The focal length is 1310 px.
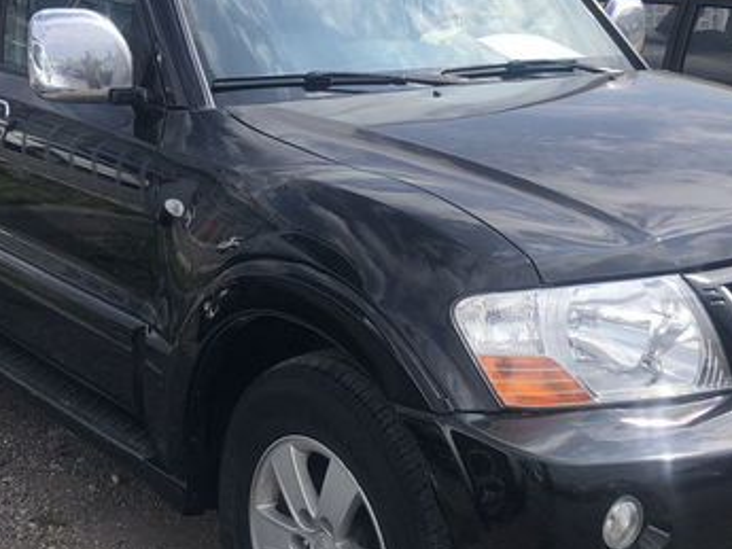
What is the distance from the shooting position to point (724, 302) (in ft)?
8.52

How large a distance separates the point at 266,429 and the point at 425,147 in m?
0.74

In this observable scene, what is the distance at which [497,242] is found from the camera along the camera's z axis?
2.57m

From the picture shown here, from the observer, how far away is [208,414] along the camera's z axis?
3233 mm

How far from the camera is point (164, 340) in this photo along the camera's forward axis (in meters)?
3.29

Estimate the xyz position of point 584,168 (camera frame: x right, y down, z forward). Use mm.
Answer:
(491, -239, 2932)

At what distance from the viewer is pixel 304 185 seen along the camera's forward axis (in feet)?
9.53

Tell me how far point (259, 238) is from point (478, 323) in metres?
0.64

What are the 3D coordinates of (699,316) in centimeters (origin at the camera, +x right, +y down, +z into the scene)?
(66, 8, 258)

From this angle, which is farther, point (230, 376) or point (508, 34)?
point (508, 34)

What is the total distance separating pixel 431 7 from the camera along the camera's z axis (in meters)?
3.86

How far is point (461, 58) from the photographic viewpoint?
377 cm

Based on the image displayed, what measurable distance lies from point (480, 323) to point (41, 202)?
1.79m

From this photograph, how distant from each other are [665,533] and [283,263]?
0.98 m

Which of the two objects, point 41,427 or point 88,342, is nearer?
point 88,342

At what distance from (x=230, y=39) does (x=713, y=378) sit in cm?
159

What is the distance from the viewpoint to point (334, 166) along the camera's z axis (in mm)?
2936

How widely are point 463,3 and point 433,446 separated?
186 centimetres

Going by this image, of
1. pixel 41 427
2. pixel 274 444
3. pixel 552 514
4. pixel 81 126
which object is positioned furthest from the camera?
pixel 41 427

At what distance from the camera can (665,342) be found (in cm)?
256

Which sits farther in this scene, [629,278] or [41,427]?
[41,427]

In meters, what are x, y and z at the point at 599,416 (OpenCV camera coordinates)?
(0.44, 0.27, 2.48)

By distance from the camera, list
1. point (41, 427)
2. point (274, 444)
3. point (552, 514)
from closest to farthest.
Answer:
point (552, 514) → point (274, 444) → point (41, 427)
